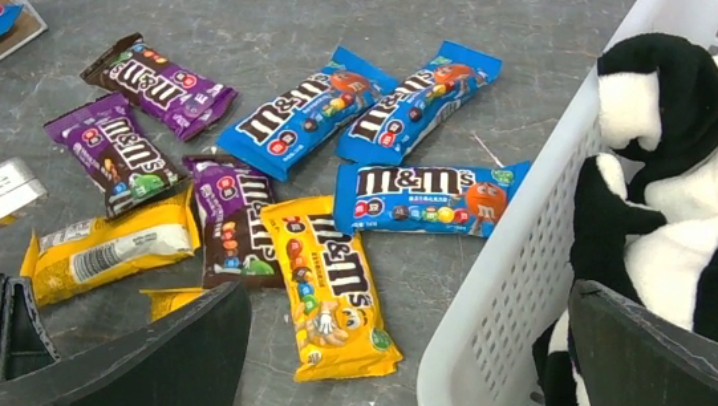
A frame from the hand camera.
What's the z-distance of point [170, 81] from the camera in metres? Roughly is fine. Just the number. 0.48
what depth is point [78, 150] at
In metres, please. Roughly is fine. Just the number. 0.45
Work out how far point [621, 40] is from the camera's viewpoint. In metres, please. Roughly is fine. Just the number. 0.32
Depth to point [621, 187], please. In metres, please. Roughly is fine. Just the number. 0.30
Would you say point [635, 36] is behind point [218, 357], depth-wise, from the camera's view? Yes or no? yes
Work out how far point [102, 337] is from the camera's viewpoint. In metres, please. Roughly is fine. Just the number. 0.38
How far is point [218, 357] from point [635, 36] in metres? Roughly is fine. Just the number. 0.29
